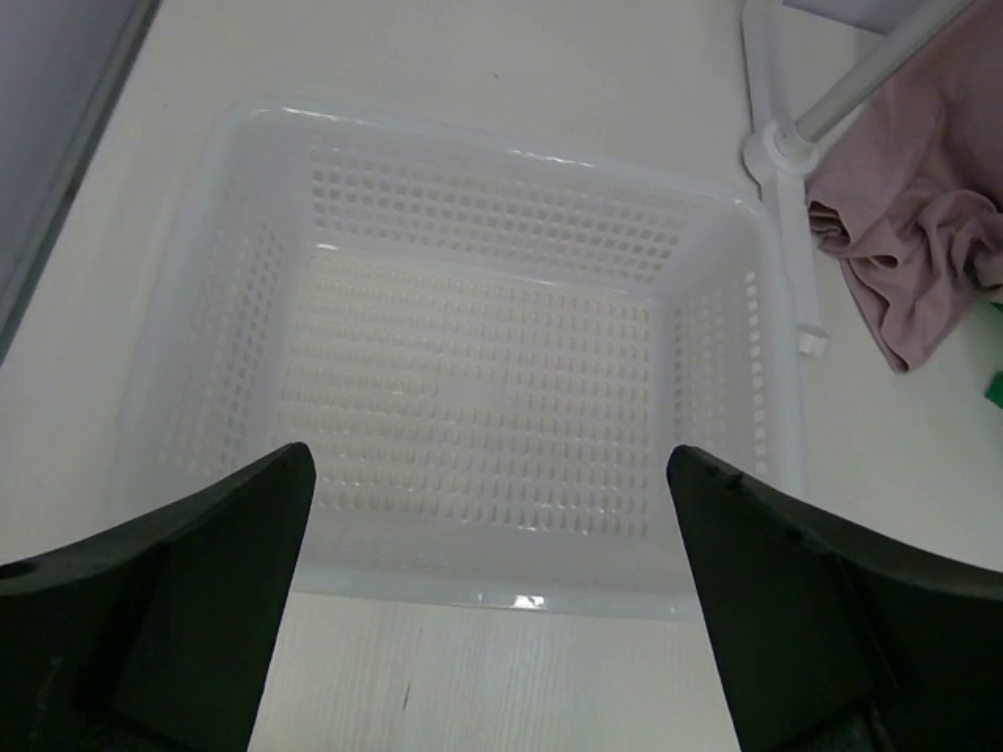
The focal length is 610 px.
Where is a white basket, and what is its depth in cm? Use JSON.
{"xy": [492, 325], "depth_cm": 44.1}
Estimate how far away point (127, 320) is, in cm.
39.7
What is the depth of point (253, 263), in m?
0.37
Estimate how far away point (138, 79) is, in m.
0.45
